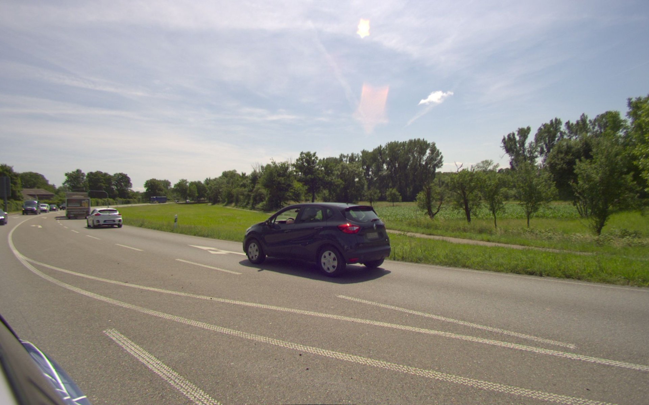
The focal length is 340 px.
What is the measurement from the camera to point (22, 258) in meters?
9.96

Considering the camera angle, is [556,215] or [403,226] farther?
[556,215]

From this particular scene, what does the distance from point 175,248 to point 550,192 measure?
70.6ft

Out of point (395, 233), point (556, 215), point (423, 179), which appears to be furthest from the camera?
point (556, 215)

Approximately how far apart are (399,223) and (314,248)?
190 cm

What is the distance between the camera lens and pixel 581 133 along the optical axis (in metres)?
31.2

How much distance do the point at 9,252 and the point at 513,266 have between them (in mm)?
15313

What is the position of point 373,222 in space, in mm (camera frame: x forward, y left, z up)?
(6396, -1019, -395)

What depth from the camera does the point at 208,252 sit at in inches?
435

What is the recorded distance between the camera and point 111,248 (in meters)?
12.2

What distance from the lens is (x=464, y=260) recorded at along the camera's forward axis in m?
8.30

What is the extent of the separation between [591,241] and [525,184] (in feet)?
29.3

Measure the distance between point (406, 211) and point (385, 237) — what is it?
219 feet

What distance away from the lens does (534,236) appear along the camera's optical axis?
49.8 ft

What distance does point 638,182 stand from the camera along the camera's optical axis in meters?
16.9

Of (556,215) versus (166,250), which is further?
(556,215)

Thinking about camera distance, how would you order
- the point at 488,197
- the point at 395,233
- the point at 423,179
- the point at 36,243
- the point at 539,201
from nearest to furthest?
the point at 395,233
the point at 36,243
the point at 539,201
the point at 488,197
the point at 423,179

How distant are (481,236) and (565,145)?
22.2m

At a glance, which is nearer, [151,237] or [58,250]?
[58,250]

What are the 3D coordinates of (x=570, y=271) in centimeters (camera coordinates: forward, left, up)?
(688, -511, -140)

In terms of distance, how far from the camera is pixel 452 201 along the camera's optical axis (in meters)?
24.1

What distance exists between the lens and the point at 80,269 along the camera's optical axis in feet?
26.5

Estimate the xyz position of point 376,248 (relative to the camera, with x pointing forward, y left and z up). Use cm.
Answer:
(628, -105, -86)
